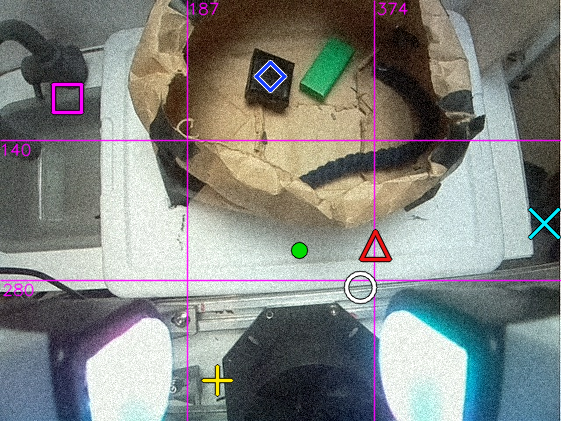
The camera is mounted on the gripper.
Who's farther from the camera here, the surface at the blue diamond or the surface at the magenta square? the surface at the magenta square
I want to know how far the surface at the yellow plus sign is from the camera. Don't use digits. twenty-eight centimetres
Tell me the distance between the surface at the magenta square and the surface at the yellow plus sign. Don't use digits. thirty-six centimetres
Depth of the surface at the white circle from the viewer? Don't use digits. twenty-nine centimetres
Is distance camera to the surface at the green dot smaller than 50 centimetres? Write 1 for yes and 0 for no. 1
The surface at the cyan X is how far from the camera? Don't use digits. twenty-nine centimetres
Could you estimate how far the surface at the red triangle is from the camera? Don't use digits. twenty-nine centimetres
